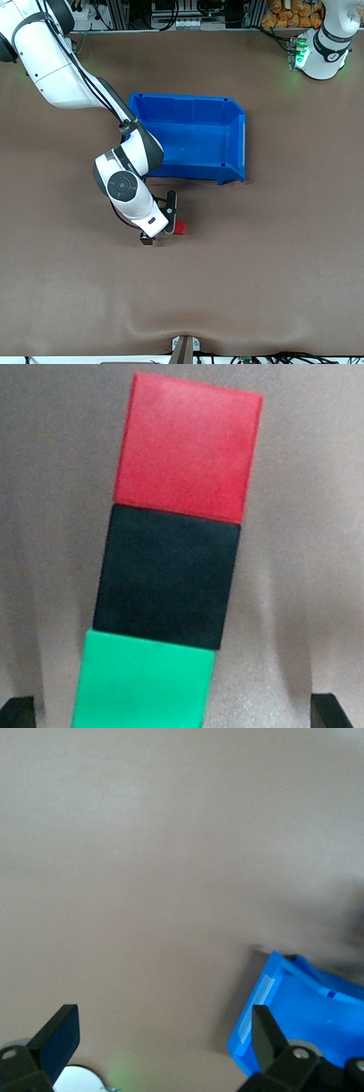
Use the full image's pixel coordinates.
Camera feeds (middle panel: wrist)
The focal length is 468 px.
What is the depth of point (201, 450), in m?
0.114
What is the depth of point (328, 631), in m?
0.155
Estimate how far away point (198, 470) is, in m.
0.114
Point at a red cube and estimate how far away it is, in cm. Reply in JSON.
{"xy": [190, 447], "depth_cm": 11.4}
